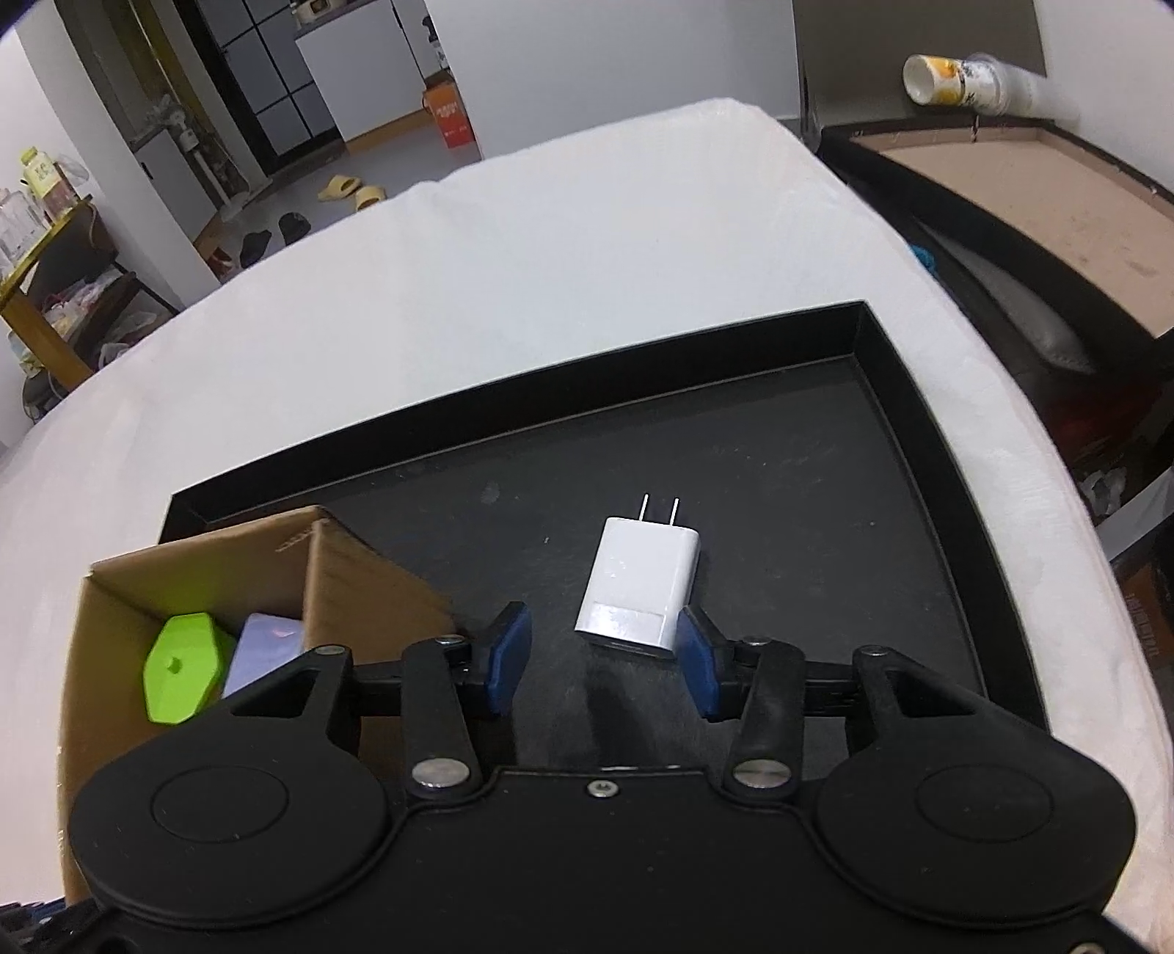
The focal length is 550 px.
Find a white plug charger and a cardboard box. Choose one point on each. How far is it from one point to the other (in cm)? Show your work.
White plug charger: at (646, 564), depth ≈ 18.2 cm
Cardboard box: at (295, 564), depth ≈ 14.7 cm
Gap across the image ≈ 10.7 cm
Depth gap = 18.2 - 14.7 = 3.5 cm
Total distance = √(gap across the image² + depth gap²) = √(10.7² + 3.5²) = 11.3 cm
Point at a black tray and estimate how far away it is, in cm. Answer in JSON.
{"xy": [797, 442], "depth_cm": 21.2}
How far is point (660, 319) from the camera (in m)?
0.276
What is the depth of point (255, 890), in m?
0.033
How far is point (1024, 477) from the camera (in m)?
0.177
